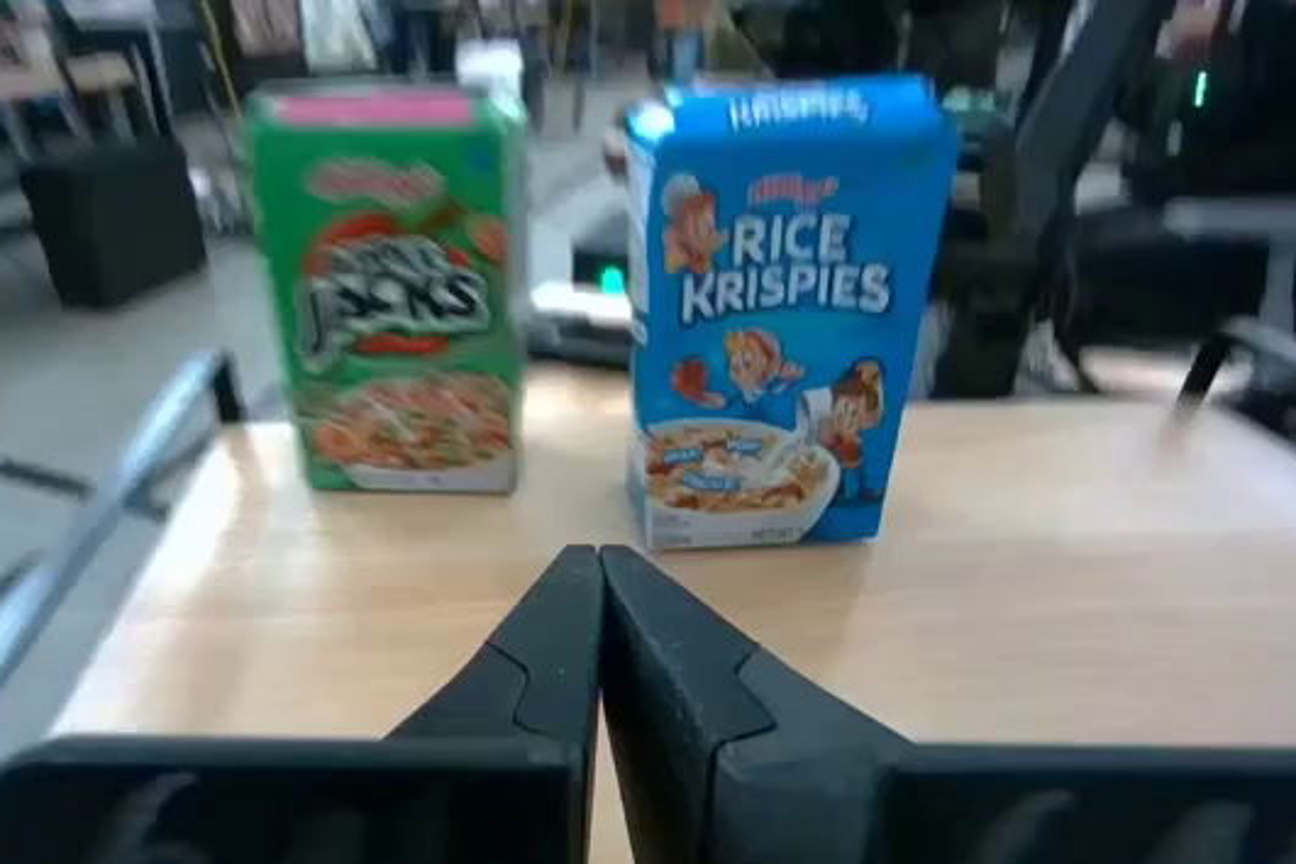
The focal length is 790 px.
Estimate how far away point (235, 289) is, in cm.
336.4
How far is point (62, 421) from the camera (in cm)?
234.4
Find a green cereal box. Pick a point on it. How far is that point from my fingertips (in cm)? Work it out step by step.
Where the fingertips would meet: pixel (605, 584), depth ~ 11.0 cm
Green cereal box: pixel (386, 289), depth ~ 23.5 cm
Forward = object depth - fingertip depth = 23.5 - 11.0 = 12.5 cm
Right of the fingertips ~ -5.3 cm
Down from the fingertips ~ -6.6 cm
Distance = sqrt(forward**2 + right**2 + down**2) = sqrt(12.5**2 + (-5.3)**2 + (-6.6)**2) = 15.1 cm
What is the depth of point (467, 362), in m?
0.25
